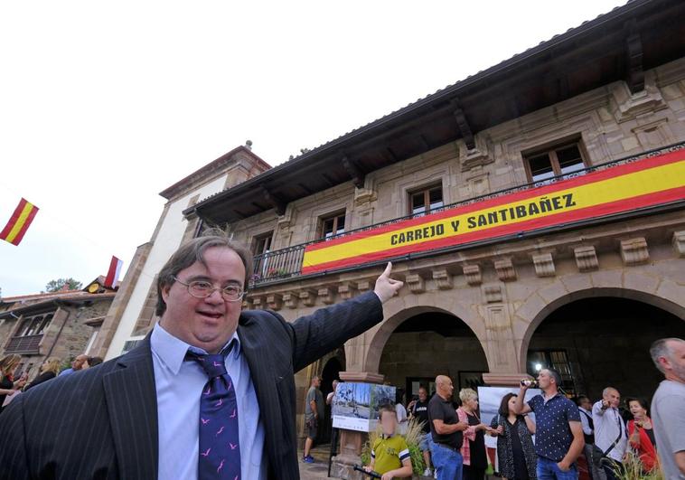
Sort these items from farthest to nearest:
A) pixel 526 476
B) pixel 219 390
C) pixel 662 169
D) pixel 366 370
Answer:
1. pixel 366 370
2. pixel 662 169
3. pixel 526 476
4. pixel 219 390

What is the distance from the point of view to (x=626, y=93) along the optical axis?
6379mm

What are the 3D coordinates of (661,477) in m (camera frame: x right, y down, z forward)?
(3.10, 2.31, 2.97)

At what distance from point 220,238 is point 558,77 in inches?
327

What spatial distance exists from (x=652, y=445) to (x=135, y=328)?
15.1 metres

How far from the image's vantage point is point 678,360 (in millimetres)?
2215

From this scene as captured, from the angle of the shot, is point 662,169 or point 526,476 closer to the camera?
point 526,476

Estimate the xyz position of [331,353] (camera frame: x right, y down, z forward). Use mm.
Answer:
(-357, 3602, 9672)

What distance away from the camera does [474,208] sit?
20.0 feet

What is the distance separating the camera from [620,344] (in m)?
7.19

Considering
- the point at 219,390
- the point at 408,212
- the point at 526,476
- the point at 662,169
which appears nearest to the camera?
the point at 219,390

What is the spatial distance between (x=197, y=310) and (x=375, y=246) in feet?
19.5

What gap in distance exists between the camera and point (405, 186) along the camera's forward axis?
28.6 feet

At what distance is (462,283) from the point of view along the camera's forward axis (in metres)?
5.96

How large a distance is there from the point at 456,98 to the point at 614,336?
22.4 feet

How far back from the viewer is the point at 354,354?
6.54 metres

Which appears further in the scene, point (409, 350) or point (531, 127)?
point (409, 350)

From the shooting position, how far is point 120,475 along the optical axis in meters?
0.80

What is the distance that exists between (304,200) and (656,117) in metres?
8.94

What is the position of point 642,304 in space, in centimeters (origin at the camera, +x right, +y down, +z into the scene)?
(654, 140, 667)

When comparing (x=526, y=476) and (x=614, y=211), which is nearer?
(x=526, y=476)

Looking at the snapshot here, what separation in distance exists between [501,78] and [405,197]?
3.50m

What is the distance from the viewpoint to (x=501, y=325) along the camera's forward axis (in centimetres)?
532
